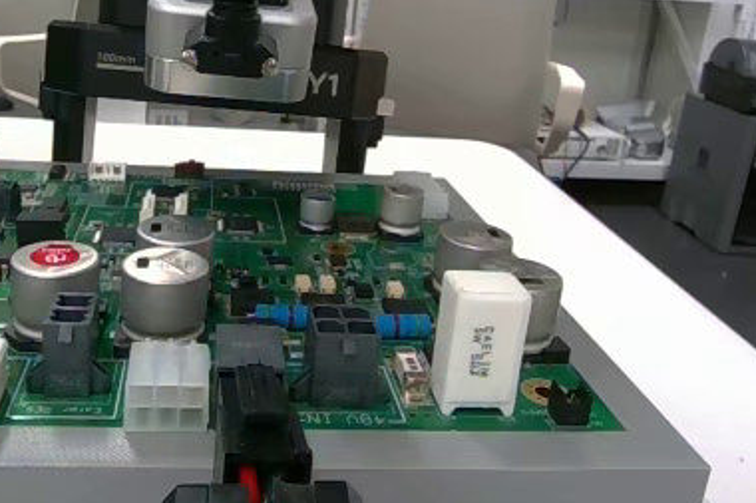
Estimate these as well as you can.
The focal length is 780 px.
Relative to the white block at 482,340, tell me if the white connector is right or left in the image.
A. right
B. left
Answer: B. left
The gripper's maximum opening is 3.5 cm. Is the white connector too wide to go between the fingers?
A. No
B. Yes
Answer: A. No
In the robot's view, is the white block at 482,340 wider than 3.5 cm?
A. No
B. Yes
Answer: A. No
When the board at 269,265 is moved to the white block at 482,340, does it go right or left in the photo?
A. right
B. left
Answer: A. right
Ignoring horizontal offset, is the board at 269,265 down or up from the white connector in the frame?
A. down
B. up
Answer: B. up
Pick farther or closer: relative to the camera, which way must the board at 269,265 move to reach the white connector?
A. closer
B. farther
Answer: A. closer
